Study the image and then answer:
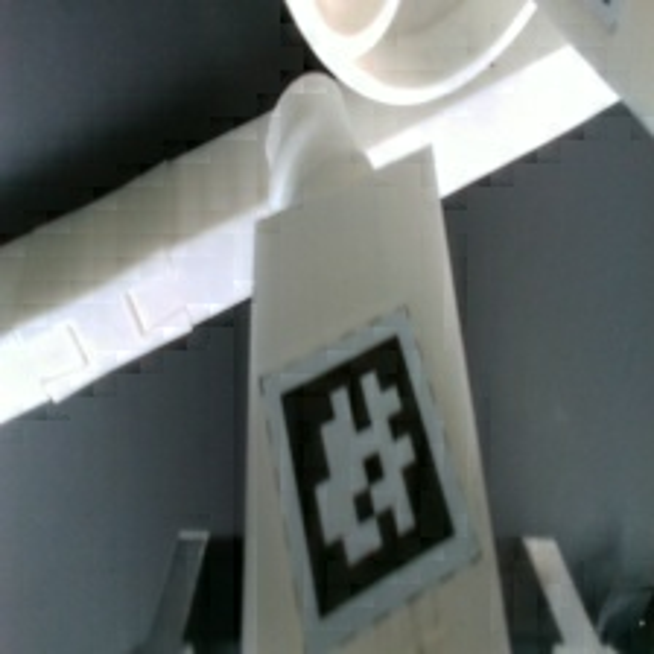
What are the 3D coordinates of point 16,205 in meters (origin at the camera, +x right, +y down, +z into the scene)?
(-0.112, -0.023, 0.164)

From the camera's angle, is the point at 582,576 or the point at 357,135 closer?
the point at 357,135

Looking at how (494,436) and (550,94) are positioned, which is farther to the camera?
(494,436)

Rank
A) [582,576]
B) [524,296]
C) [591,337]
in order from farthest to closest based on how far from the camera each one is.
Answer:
[582,576] > [591,337] > [524,296]

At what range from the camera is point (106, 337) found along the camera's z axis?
0.513ft

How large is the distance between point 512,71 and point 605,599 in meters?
0.405

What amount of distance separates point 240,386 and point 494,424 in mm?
158

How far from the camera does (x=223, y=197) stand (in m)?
0.155

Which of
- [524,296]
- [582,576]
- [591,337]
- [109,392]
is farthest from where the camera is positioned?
[582,576]

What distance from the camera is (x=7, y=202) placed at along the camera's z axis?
16.3 centimetres

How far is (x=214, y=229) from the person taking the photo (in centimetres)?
15.0

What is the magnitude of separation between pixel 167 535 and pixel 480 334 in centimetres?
18.2

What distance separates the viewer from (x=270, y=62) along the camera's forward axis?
0.164 metres

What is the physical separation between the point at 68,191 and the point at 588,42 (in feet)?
0.540

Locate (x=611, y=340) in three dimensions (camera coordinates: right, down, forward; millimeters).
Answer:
(166, 6, 275)

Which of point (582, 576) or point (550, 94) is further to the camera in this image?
point (582, 576)

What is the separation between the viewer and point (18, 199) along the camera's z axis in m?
0.164

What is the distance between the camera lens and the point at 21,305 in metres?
0.153

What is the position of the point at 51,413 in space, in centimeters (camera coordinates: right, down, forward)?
(-12.4, 2.3, 20.5)

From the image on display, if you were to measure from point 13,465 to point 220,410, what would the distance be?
94 mm

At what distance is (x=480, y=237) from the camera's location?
0.721 feet

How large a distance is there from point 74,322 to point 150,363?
5.6 cm

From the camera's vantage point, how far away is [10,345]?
0.492 feet
